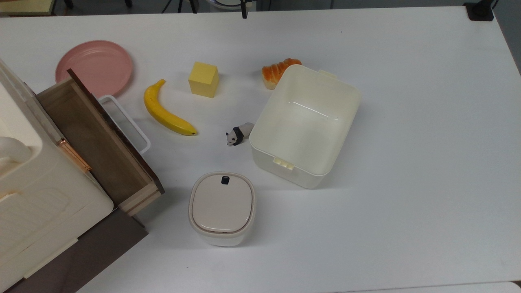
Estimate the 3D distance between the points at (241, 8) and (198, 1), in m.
0.090
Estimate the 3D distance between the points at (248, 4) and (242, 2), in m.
0.012
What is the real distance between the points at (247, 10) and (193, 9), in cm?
9.9
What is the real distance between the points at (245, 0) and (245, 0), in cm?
0.1
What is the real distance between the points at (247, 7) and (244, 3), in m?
0.015
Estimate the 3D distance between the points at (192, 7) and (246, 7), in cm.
10.0
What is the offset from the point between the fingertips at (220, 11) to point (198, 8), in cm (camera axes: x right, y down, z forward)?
-4.1, -0.6, 0.3
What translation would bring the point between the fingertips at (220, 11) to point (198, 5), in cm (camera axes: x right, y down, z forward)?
-4.1, -1.2, 0.3
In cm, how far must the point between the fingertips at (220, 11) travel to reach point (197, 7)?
4.3
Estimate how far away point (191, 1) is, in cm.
64.0
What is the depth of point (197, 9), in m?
0.663
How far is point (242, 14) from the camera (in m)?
0.643
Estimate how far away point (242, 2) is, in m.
0.615
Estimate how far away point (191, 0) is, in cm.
63.9
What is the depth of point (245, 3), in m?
0.623
